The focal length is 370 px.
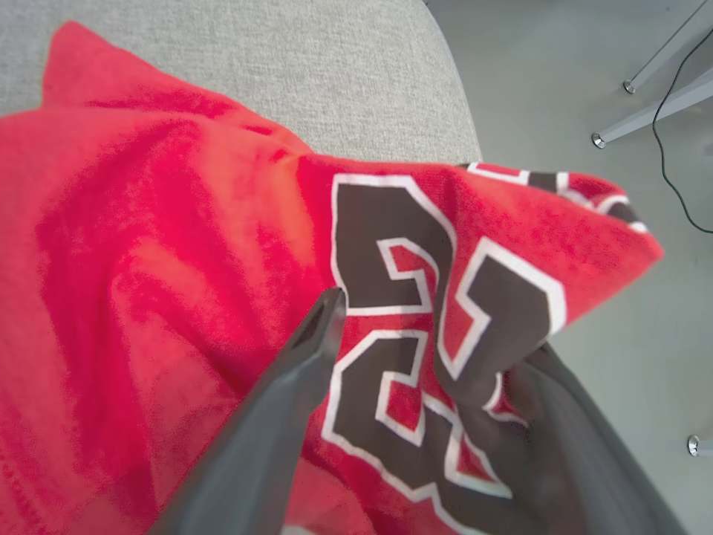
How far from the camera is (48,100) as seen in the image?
15.1cm

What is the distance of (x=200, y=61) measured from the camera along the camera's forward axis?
0.181 m

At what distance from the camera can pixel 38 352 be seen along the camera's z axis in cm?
14.6

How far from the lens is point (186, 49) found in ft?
0.592

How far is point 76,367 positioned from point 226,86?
0.446 feet

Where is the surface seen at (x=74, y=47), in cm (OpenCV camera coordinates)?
(-11.5, -9.0, 15.8)

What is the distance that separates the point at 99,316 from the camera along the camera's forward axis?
0.504ft

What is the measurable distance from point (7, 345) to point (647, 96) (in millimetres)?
1286

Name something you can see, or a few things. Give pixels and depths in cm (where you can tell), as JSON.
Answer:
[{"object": "shirt", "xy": [114, 244]}, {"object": "cushion", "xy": [263, 67], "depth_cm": 18.9}]

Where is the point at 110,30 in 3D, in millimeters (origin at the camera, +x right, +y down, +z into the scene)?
(-109, -105, 170)

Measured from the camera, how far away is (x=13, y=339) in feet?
0.474

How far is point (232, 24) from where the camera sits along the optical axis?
19.1 centimetres

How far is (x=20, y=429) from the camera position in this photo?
14.0 cm
